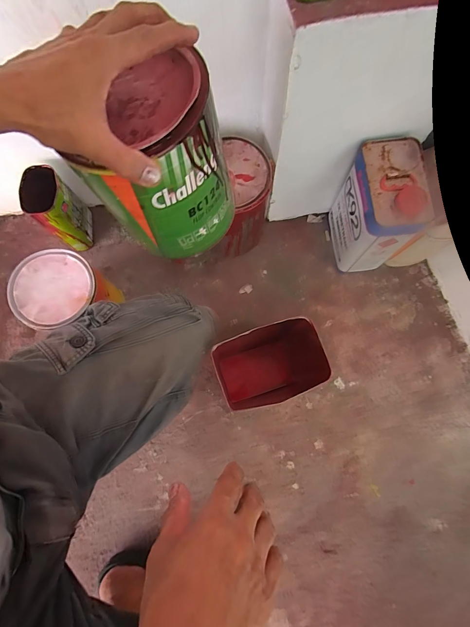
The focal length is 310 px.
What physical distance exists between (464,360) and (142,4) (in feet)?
2.72

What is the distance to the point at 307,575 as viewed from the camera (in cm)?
60.6

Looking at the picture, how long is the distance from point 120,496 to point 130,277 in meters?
0.48

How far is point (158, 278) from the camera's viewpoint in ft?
2.46

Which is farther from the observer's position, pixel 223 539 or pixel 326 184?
pixel 326 184

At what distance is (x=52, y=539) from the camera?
311 millimetres

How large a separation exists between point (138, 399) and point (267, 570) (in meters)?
0.26

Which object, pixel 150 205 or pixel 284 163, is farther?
pixel 284 163

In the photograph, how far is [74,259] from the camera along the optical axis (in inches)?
23.19

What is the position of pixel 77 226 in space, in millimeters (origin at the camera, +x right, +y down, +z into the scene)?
(-346, -191, 675)

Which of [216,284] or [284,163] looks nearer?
[284,163]

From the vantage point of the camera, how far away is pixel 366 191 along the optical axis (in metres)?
0.55

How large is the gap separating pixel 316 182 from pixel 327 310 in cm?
28.5

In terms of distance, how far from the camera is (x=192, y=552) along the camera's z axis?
22.0 cm

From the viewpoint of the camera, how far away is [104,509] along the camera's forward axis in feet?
2.07

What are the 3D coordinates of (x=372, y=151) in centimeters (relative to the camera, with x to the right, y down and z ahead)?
(24.3, -28.7, 54.6)

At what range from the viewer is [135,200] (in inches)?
12.55

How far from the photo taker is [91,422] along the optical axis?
16.22 inches

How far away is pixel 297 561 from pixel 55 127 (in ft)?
2.57

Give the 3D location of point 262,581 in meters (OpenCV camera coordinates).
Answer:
(0.020, 0.200, 0.229)

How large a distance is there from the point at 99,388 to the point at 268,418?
385mm

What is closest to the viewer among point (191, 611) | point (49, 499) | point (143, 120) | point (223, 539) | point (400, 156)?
point (191, 611)

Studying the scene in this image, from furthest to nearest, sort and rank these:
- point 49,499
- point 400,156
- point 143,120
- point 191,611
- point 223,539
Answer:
point 400,156 > point 49,499 > point 143,120 > point 223,539 > point 191,611
